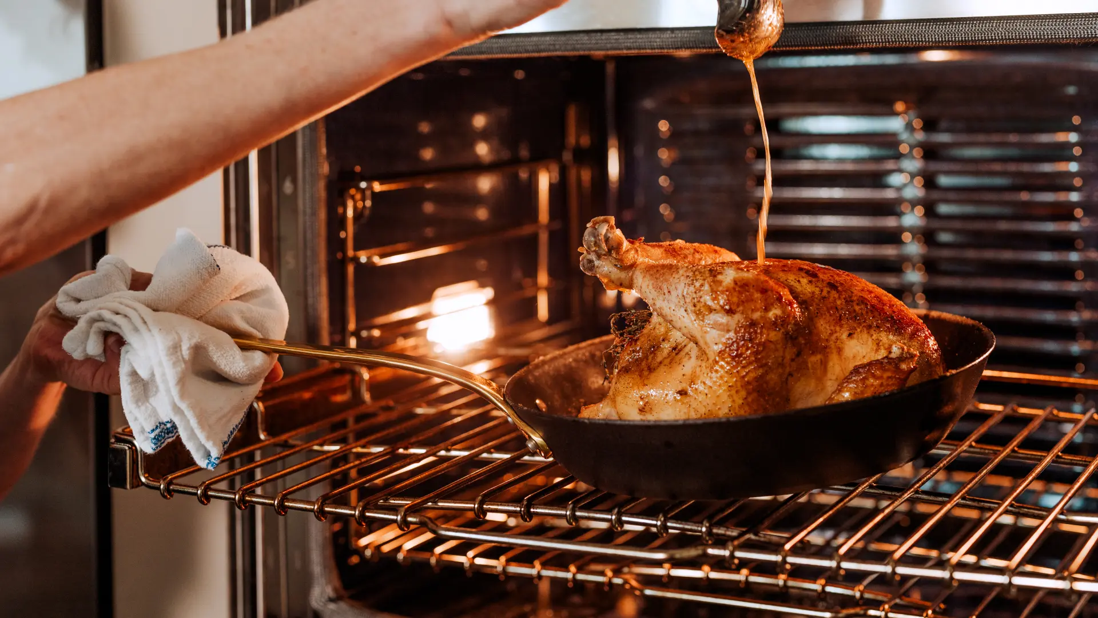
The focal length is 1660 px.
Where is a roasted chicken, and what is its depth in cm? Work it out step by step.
Location: (748, 332)
Opposite edges: (583, 269), (939, 355)
Apparent span = √((939 - 583)² + (355 - 269)²) = 366 px
True span ≈ 22.1 cm
Depth = focal length × true span / apparent span = 1660 × 22.1 / 366 = 100.2 cm
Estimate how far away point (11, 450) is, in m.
1.17
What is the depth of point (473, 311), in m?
1.41
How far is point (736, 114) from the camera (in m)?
1.41
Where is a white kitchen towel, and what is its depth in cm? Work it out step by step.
Location: (180, 341)
Opposite edges: (112, 255), (235, 431)
Apparent span = √((235 - 112)² + (431 - 255)²) = 215 px
True span ≈ 13.3 cm
Depth = focal length × true span / apparent span = 1660 × 13.3 / 215 = 102.7 cm
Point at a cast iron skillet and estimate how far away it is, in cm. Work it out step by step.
Location: (725, 438)
Opposite edges: (242, 344), (950, 427)
Apparent span = √((950 - 242)² + (427 - 344)²) = 713 px
True span ≈ 39.7 cm
Depth = focal length × true span / apparent span = 1660 × 39.7 / 713 = 92.4 cm
